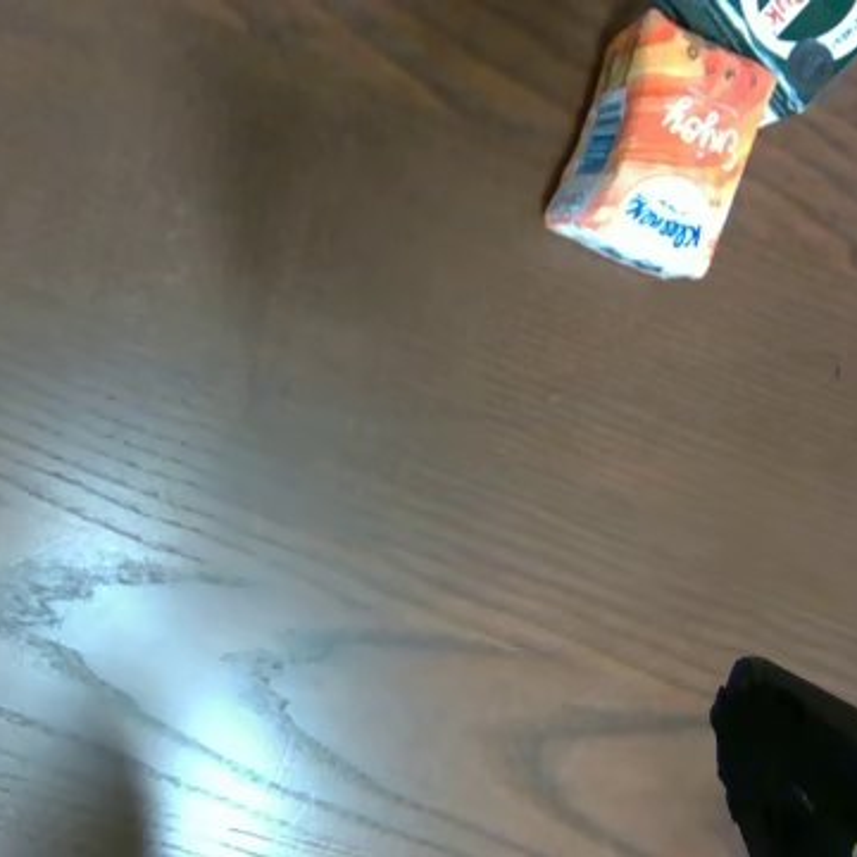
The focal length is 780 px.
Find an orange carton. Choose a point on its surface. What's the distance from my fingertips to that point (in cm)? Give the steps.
Where the fingertips would meet: at (329, 704), depth ≈ 9.5 cm
Orange carton: at (643, 201), depth ≈ 25.1 cm
Forward = object depth − fingertip depth = 25.1 − 9.5 = 15.6 cm
Right of the fingertips ≈ 10.1 cm
Down from the fingertips ≈ -10.8 cm
Total distance = √(forward² + right² + down²) = √(15.6² + 10.1² + (-10.8)²) = 21.5 cm
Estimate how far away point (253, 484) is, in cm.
27.8
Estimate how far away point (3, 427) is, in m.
0.262
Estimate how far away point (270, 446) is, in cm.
27.7
